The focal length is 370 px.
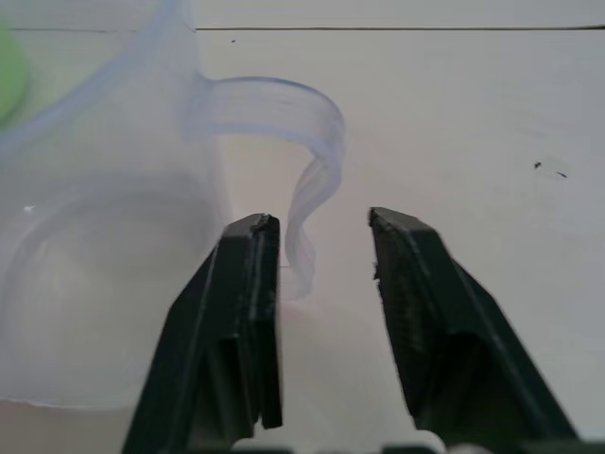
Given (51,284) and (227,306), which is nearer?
(227,306)

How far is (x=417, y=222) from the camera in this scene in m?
0.079

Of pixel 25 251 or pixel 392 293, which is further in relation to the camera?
pixel 25 251

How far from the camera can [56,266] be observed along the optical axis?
0.413 ft

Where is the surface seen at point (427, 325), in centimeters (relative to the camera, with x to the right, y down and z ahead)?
(2.1, 1.7, 6.1)

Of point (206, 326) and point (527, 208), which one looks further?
point (527, 208)

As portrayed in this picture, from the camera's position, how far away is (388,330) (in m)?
0.085

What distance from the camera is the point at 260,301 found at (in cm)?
6.1

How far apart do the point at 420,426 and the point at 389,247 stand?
3.5 cm

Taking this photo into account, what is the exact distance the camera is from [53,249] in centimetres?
12.9

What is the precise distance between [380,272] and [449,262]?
0.98 inches

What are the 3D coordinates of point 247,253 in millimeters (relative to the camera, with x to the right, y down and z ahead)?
(-10, 5, 67)

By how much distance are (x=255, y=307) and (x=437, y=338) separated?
29mm

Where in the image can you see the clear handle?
(325, 172)

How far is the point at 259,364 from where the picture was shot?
2.45 inches

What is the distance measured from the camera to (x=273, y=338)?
61 mm

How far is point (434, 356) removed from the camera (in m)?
0.060
